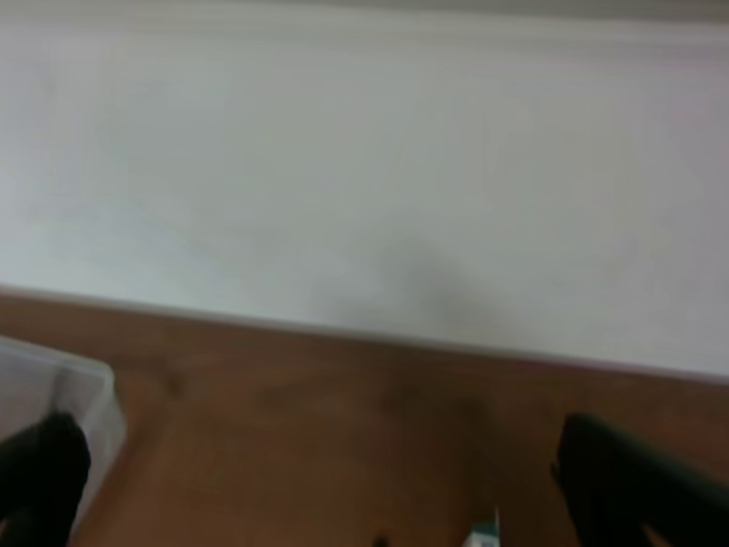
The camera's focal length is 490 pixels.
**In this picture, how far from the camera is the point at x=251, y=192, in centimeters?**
46.8cm

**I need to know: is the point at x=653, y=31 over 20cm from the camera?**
Yes

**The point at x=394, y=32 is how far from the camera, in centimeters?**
36.2cm

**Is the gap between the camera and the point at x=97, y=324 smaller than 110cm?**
Yes

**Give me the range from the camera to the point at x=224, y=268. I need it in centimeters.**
54.7cm

